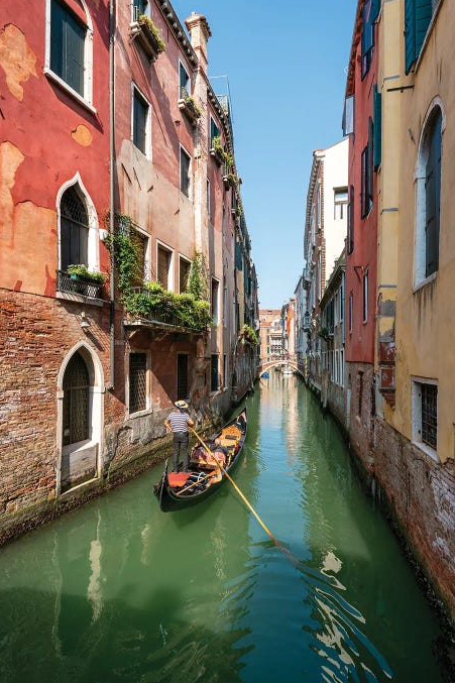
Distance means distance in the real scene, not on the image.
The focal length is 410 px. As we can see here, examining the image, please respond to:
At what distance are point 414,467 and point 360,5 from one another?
937 centimetres

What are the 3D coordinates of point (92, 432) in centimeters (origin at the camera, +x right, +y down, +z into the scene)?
(-221, 149, 671)

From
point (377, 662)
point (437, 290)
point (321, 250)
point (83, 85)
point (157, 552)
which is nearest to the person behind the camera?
point (377, 662)

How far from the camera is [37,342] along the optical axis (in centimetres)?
538

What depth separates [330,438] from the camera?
1251cm

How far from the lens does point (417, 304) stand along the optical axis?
4679 mm

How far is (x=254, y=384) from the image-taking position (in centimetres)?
3377

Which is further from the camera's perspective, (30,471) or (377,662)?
(30,471)

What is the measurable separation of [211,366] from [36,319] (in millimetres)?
8262

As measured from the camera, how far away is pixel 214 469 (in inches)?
286

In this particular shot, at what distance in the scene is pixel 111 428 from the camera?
7.04m

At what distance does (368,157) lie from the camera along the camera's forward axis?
7.77 meters

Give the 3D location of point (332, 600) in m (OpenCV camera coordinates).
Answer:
(1.05, 2.59, 4.08)

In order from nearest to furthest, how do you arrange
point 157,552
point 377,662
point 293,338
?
point 377,662 < point 157,552 < point 293,338

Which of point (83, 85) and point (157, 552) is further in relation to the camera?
point (83, 85)

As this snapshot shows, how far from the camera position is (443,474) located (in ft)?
11.9

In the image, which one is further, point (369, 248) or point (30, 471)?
point (369, 248)

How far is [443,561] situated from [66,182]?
21.0ft

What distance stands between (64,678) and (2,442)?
8.54 feet

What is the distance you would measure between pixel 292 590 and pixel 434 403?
245 centimetres

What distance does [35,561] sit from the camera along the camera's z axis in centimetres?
455

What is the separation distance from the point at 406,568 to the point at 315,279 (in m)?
22.8

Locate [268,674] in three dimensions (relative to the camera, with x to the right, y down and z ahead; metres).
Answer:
(0.32, 2.56, 3.13)
